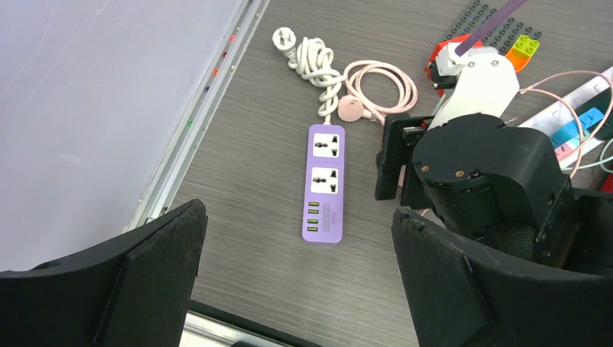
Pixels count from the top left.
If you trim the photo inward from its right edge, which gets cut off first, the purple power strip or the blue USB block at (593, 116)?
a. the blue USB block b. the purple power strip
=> a
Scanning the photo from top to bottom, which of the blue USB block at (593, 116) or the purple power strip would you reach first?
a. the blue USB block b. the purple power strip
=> a
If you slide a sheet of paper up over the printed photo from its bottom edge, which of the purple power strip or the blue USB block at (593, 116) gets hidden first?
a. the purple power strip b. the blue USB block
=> a
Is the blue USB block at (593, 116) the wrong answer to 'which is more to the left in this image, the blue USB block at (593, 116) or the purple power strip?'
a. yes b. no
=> a
